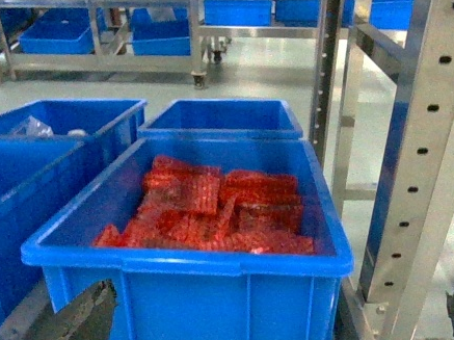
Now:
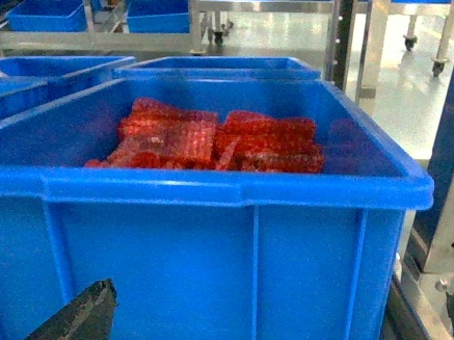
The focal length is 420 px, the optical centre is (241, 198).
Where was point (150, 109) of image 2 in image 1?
[167, 165]
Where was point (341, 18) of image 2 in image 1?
[323, 73]
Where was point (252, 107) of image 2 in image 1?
[249, 162]
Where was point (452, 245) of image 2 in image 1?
[385, 284]
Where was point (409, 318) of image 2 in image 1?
[354, 334]
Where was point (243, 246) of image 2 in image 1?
[241, 296]
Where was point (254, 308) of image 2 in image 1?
[247, 332]
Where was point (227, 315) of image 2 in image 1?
[230, 336]
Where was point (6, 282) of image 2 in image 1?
hidden
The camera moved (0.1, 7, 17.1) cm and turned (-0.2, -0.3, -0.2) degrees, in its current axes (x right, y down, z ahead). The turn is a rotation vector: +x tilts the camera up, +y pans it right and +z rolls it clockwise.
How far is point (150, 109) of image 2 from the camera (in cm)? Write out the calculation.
Match in image 1: (167, 165)
Lens distortion: small
Without the rotation = (167, 165) rotated by (0.2, 0.3, 0.2) degrees = (169, 163)
Parallax in y = 163 - 109 = 54 px
Pixels from centre = 163 - 198 = -35 px
Depth = (focal length * move down - pixels from centre * move ahead) / parallax = (420 * 7 - (-35) * 17.1) / 54 = (2940 - (-598.5)) / 54 = 3538.5 / 54 = 65.5 cm
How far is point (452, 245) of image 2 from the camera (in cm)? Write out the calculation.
Match in image 1: (385, 284)
Lens distortion: small
Without the rotation = (385, 284) rotated by (0.2, 0.3, 0.2) degrees = (387, 283)
Parallax in x = 387 - 452 = -65 px
Pixels from centre = 387 - 241 = 146 px
Depth = (focal length * move right - pixels from centre * move ahead) / parallax = (420 * 0.1 - 146 * 17.1) / (-65) = (42 - 2496.6) / (-65) = -2454.6 / (-65) = 37.8 cm
